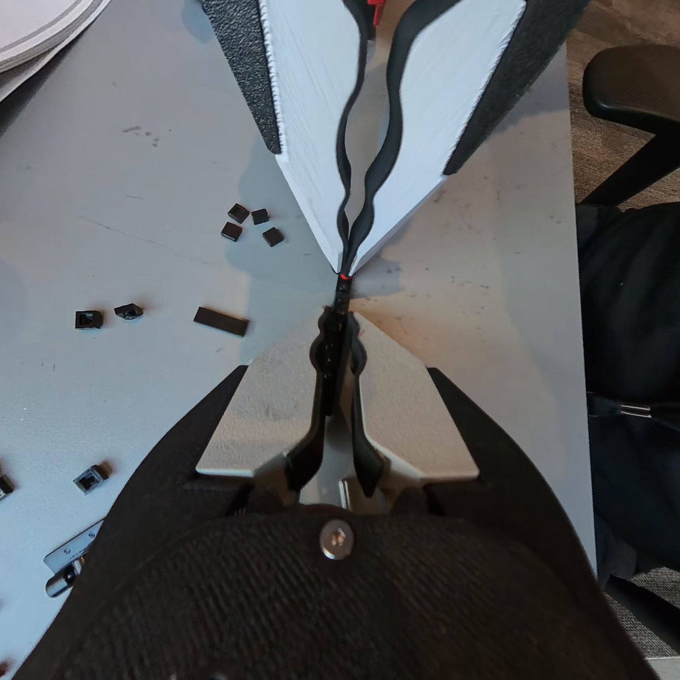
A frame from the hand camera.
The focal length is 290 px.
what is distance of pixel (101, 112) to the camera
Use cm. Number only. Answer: 15
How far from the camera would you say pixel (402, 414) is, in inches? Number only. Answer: 3
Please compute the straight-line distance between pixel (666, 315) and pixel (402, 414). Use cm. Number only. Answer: 24
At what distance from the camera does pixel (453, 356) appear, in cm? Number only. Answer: 16
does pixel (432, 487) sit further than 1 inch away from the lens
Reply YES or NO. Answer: YES.
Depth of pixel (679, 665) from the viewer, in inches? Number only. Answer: 35
